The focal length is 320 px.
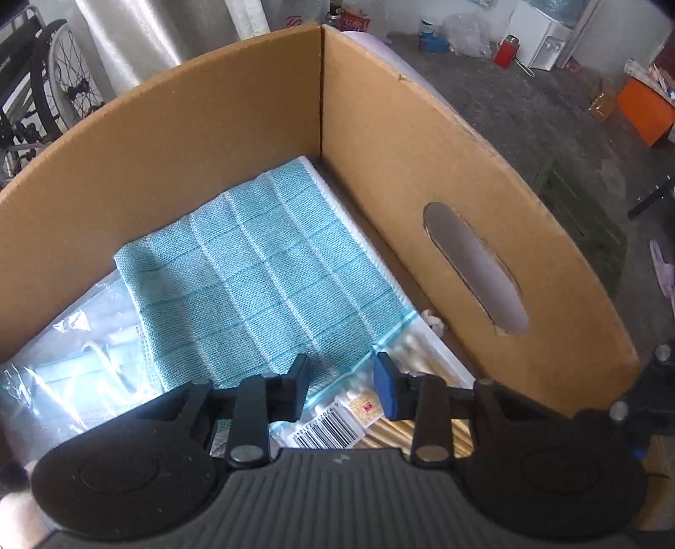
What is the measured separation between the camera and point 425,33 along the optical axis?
3.803 feet

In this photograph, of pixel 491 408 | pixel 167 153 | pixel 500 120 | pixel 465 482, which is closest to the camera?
pixel 465 482

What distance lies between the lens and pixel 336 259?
0.612 ft

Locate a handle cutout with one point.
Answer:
(477,270)

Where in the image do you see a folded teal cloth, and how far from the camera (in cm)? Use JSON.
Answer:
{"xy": [261, 270], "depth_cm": 18.2}

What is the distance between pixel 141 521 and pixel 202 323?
0.477 ft

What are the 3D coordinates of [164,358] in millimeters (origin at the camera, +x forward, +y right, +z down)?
(153, -98, 40)

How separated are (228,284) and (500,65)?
1805 mm

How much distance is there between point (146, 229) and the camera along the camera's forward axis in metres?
0.181

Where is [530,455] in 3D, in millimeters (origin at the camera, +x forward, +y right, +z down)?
(52, 42, 37)

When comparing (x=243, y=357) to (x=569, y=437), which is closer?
(x=569, y=437)

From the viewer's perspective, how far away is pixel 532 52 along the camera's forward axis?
1133mm

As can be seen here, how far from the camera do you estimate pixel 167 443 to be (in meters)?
0.056

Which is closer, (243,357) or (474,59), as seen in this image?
(243,357)

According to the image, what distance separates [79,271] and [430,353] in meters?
0.239

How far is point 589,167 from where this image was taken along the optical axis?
987mm

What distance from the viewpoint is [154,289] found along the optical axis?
0.553 feet

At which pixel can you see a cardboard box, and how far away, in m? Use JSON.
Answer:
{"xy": [210, 139], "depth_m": 0.157}

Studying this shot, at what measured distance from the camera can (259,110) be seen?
158mm

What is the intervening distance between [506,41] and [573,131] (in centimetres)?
58.2

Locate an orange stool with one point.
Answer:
(641,110)
